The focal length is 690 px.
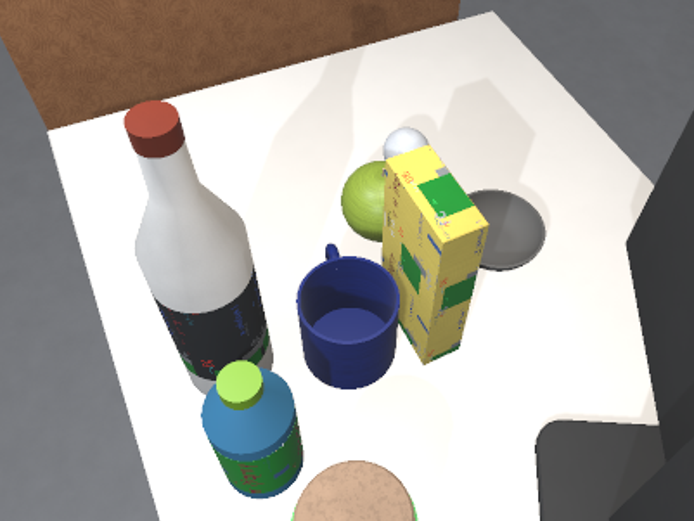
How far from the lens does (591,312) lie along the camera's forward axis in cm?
66.7

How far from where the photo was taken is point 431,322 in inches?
22.59

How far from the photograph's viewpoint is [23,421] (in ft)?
5.14

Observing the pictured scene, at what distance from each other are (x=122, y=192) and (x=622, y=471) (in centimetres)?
57.0

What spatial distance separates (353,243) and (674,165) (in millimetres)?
328

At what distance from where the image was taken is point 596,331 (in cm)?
65.4

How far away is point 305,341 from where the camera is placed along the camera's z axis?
59.6cm

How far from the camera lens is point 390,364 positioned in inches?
24.95

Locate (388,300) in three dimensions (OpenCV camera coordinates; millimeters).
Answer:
(38, 36, 620)

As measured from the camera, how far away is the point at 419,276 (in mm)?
554

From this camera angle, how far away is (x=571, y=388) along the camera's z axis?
621 mm

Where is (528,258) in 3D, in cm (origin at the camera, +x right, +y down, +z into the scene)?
(18.0, -0.1, 66.8)

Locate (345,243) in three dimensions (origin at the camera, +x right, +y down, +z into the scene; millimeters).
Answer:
(-1, -18, 721)

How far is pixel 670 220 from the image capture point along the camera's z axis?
0.51 meters

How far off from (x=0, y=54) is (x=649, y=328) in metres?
2.29
